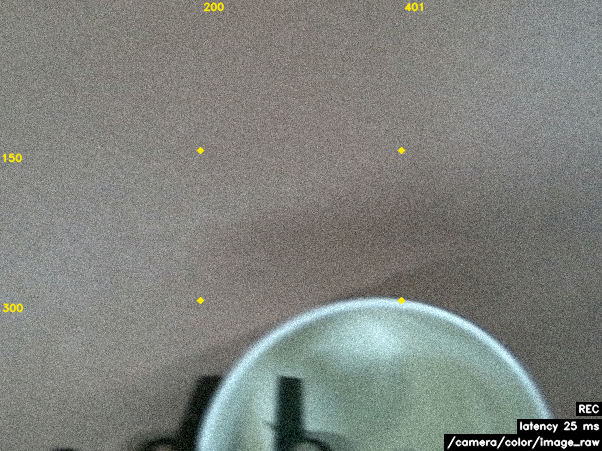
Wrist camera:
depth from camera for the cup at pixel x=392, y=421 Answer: Around 18.2 centimetres.
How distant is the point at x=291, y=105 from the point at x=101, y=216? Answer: Around 8.0 centimetres.
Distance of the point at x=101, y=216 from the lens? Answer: It's roughly 19.7 centimetres from the lens.
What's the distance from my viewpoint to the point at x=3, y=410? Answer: About 19.3 centimetres from the camera.
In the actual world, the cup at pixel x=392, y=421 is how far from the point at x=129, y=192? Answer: I get 12.1 centimetres.
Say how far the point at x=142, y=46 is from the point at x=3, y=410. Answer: That's roughly 14.1 centimetres.
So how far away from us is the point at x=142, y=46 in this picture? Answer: The depth is 20.0 centimetres.
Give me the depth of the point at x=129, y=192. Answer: Close to 19.7 centimetres.
